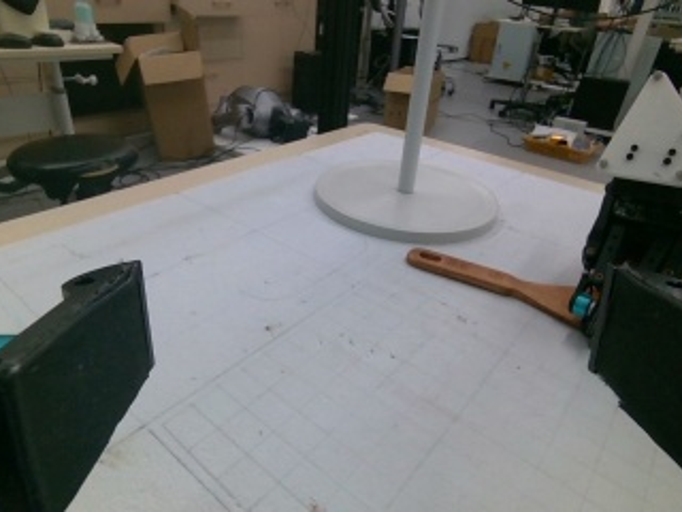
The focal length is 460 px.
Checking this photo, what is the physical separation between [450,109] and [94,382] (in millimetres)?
3957

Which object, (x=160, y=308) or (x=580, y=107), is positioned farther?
(x=580, y=107)

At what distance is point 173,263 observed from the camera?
15.40 inches

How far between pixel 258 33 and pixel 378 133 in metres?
2.60

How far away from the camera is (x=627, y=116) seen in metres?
0.32

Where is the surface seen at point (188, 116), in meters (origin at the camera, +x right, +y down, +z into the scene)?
(-0.746, -0.682, 2.232)

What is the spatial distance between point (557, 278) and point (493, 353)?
5.47 inches

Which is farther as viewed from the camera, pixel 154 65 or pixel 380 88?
pixel 380 88

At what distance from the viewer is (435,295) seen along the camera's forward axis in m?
0.38

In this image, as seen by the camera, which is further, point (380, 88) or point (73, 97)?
point (380, 88)

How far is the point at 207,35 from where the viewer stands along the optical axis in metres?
2.69

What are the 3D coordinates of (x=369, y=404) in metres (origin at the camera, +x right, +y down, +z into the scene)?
(0.017, 0.088, 0.277)

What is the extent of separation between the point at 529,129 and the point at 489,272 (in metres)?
3.35

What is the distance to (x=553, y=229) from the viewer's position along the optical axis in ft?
1.68

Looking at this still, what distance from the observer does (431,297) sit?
37.9cm

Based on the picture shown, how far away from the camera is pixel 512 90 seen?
404.8 cm

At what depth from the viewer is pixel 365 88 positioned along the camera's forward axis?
3.57 m

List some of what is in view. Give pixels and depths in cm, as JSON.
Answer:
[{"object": "spoon", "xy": [478, 280], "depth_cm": 39.3}]
